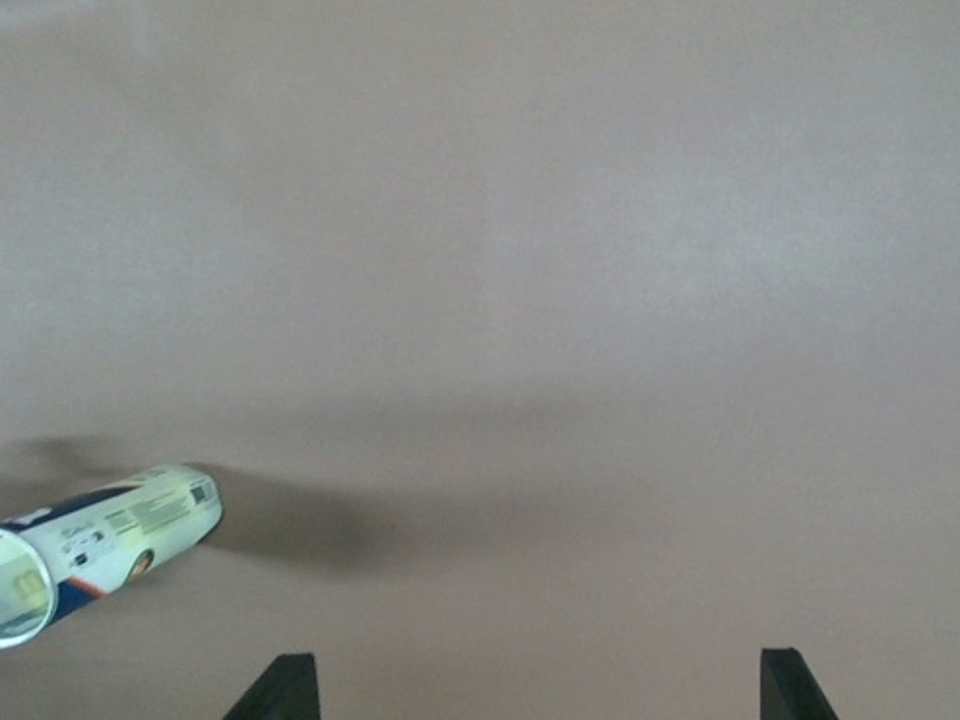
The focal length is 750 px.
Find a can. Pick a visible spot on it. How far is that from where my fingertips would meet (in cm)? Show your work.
Where the fingertips would meet: pixel (540, 664), depth ≈ 16.4 cm
Can: pixel (82, 534), depth ≈ 49.1 cm
Ahead = object depth - fingertip depth = 49.1 - 16.4 = 32.7 cm
Right of the fingertips ≈ -32.4 cm
Down from the fingertips ≈ 3.5 cm
Total distance = √(ahead² + right² + down²) = √(32.7² + (-32.4)² + 3.5²) = 46.2 cm
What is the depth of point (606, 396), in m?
0.632
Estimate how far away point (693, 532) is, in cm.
64.2
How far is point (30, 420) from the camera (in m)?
0.653
